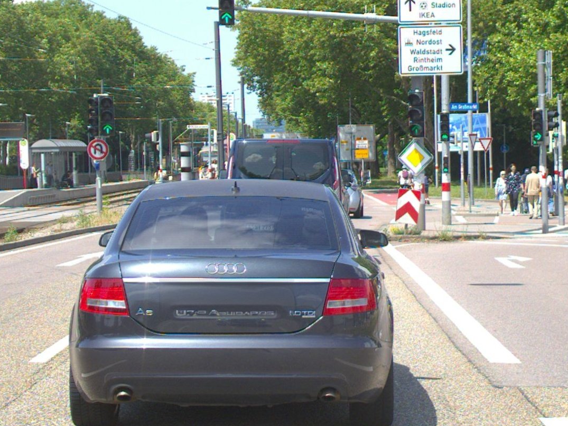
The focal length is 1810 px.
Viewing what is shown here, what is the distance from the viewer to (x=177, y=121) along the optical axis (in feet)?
242

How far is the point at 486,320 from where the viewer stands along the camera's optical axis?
17729 mm

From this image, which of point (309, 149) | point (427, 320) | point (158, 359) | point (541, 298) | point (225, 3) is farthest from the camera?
point (225, 3)

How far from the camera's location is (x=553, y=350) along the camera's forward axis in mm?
15019

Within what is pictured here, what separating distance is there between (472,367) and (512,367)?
1.00 ft

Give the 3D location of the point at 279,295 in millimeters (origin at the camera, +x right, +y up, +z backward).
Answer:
(-26, -418, -9297)

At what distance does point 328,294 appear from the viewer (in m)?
9.30

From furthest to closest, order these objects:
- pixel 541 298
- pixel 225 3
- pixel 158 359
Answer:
pixel 225 3, pixel 541 298, pixel 158 359

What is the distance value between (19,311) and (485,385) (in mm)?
7533

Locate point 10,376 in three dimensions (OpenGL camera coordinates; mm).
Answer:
(-1961, -1162, -13052)

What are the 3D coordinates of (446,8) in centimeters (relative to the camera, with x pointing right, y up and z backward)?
(394, 495, -4395)

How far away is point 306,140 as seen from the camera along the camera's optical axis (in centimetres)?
2757

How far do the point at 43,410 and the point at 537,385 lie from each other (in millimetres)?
3484

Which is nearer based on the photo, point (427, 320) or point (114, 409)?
point (114, 409)

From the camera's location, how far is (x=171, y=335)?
932 cm

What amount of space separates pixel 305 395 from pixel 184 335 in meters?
0.69

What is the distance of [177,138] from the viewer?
7382 cm

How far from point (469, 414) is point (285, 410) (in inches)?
84.7

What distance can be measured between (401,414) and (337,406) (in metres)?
0.74

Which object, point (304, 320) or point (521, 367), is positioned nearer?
point (304, 320)

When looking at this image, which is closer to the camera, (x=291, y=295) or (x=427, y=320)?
(x=291, y=295)

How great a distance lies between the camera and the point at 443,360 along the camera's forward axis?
566 inches

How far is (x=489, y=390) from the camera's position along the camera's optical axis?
40.2 feet
